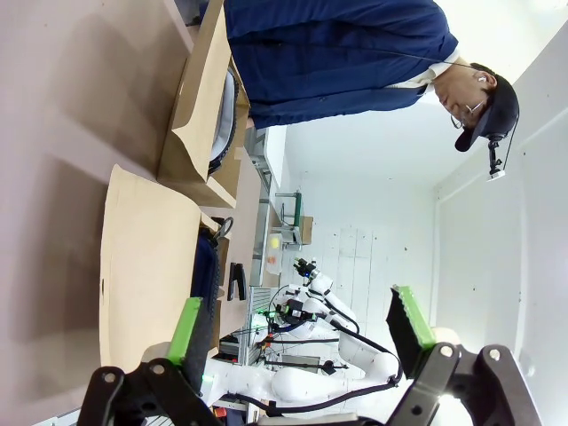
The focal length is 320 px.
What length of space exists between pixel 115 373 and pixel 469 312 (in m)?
3.583

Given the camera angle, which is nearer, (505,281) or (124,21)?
(124,21)

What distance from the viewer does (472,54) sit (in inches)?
81.49

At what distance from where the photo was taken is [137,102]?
40.1cm

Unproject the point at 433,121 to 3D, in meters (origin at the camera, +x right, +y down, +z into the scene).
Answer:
(1.464, -0.944, 2.823)

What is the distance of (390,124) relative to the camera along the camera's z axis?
117.37 inches

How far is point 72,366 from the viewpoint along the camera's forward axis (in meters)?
0.290

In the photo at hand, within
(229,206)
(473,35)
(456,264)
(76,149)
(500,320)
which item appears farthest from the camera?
(456,264)

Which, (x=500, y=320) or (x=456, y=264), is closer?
(x=500, y=320)

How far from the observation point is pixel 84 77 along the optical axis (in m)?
0.285

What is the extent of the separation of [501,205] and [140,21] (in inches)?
125.27

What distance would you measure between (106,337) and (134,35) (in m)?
0.375

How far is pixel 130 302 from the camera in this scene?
29.2 centimetres

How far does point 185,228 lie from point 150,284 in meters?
0.101

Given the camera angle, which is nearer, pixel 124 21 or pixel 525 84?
pixel 124 21

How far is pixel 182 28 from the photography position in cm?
48.4

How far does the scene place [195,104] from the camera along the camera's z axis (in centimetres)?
35.9

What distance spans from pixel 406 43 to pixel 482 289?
115.88 inches

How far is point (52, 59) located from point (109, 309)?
0.250 meters

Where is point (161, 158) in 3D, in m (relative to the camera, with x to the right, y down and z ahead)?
(-0.198, -0.096, 0.490)

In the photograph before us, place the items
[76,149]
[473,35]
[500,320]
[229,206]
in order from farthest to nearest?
[500,320]
[473,35]
[229,206]
[76,149]

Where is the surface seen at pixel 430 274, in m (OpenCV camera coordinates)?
(1.841, 0.713, 3.709)

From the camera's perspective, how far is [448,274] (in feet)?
11.398
